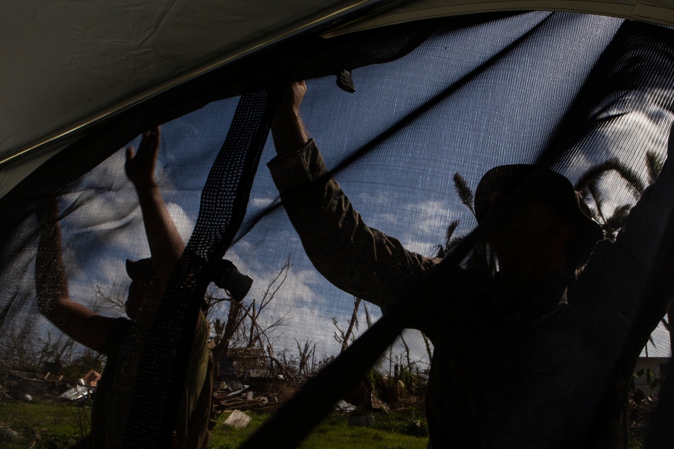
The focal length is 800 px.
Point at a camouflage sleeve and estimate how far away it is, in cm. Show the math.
Position in the image: (342, 233)
Edge pixels: (275, 159), (399, 295)
Size in pixels = sqrt((399 - 275)^2 + (295 - 159)^2) = 184 px
Physical size ≈ 48.0 cm
Depth = focal length * physical size / size in pixels = 800 * 48.0 / 184 = 208.7 cm
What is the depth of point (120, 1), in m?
2.470
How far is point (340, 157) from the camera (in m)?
2.252
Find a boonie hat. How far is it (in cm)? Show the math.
Position in the image: (546, 193)
Edge pixels: (485, 173), (602, 232)
Size in pixels = sqrt((602 - 485)^2 + (232 - 173)^2) = 131 px
Physical size ≈ 30.7 cm
Depth = focal length * physical size / size in pixels = 800 * 30.7 / 131 = 187.5 cm
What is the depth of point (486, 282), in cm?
184.7
